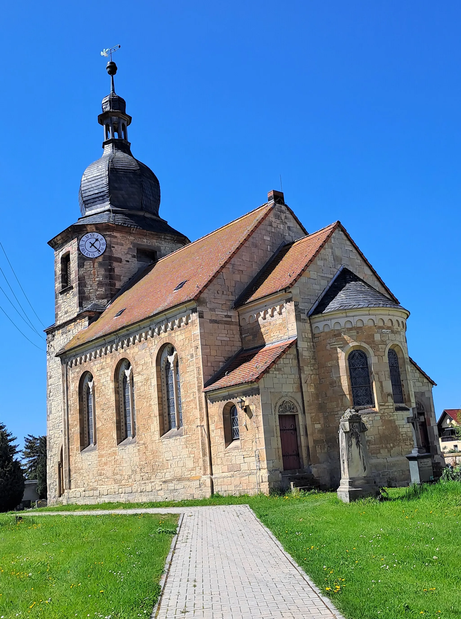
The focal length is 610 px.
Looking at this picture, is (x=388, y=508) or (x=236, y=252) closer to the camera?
(x=388, y=508)

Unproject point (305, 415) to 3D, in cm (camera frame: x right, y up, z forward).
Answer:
(245, -347, 2009)

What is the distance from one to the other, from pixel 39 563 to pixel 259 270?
15607mm

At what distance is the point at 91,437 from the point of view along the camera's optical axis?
28.4 metres

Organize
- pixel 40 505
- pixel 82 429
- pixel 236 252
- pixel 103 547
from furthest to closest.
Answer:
pixel 40 505
pixel 82 429
pixel 236 252
pixel 103 547

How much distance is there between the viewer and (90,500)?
26828 mm

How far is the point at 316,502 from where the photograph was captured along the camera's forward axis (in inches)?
612

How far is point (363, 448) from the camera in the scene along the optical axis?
50.0ft

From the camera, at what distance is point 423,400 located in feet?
80.8

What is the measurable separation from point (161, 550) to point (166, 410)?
13.1 m

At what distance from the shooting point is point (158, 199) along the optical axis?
3547 centimetres

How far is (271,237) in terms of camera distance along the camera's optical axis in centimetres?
2492

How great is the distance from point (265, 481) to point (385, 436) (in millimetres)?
4278

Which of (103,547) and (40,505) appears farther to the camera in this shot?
(40,505)

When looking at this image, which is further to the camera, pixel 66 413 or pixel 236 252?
pixel 66 413

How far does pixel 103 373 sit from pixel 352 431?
1445cm

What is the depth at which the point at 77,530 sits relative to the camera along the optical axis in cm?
1414

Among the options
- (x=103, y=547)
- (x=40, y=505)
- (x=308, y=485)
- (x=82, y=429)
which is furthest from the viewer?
(x=40, y=505)

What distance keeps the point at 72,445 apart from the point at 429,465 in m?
18.1

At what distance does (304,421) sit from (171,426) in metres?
5.72

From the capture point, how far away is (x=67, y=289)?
33.3 metres

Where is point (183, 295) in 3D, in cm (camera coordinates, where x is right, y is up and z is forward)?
(-177, 54, 2306)

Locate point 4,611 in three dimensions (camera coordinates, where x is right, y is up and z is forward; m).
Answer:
(-2.83, -3.79, 7.66)
